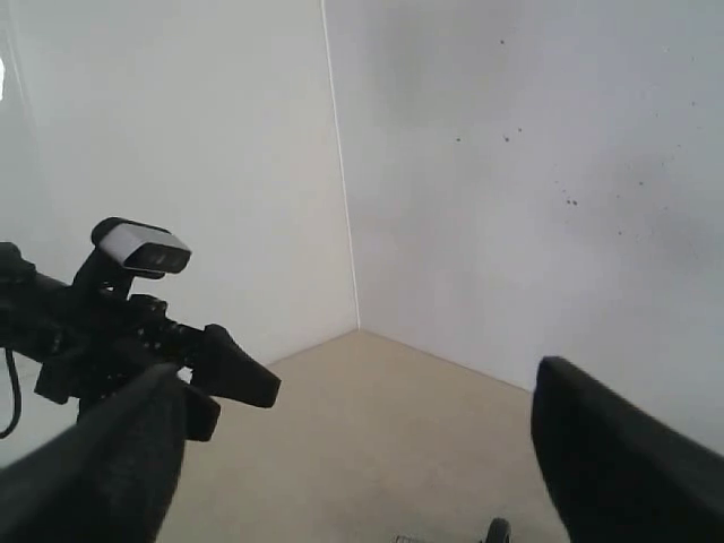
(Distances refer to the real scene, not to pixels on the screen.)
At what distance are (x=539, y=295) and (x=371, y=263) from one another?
40.7 centimetres

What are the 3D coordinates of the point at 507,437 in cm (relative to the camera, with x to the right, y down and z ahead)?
(20.9, 27.2, 79.8)

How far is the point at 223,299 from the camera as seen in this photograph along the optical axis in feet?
3.32

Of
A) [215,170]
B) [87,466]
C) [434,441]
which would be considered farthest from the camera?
[215,170]

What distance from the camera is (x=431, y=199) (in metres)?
0.99

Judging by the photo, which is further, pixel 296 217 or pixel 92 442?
pixel 296 217

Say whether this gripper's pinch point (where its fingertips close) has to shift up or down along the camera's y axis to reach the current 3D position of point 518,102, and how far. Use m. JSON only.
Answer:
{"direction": "up", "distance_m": 0.240}

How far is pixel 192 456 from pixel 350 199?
1.942 ft

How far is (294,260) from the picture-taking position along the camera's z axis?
1113 millimetres

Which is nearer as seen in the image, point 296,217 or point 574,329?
point 574,329

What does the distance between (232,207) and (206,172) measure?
0.08 meters

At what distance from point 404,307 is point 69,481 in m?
1.05

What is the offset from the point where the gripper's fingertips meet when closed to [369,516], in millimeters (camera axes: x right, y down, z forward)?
(9, 283, 536)

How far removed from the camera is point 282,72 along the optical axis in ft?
3.46

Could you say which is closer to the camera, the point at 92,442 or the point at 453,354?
the point at 92,442

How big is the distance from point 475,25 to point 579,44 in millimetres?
178

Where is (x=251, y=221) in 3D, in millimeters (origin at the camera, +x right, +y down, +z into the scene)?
(-203, -46, 1038)

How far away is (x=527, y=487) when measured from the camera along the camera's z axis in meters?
0.69

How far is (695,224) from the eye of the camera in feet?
2.13

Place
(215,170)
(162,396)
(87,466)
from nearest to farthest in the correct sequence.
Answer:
1. (87,466)
2. (162,396)
3. (215,170)

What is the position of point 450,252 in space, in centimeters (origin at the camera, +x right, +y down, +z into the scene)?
(15.9, 1.3, 97.9)

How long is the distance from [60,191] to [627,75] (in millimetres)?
784

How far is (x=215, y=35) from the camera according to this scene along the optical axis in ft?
3.14

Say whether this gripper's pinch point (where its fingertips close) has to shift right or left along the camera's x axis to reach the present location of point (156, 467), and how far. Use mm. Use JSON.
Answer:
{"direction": "left", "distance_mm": 39}

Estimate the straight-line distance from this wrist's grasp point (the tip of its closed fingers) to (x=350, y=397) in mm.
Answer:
849

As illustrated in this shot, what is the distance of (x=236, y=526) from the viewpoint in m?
0.66

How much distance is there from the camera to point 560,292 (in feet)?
2.68
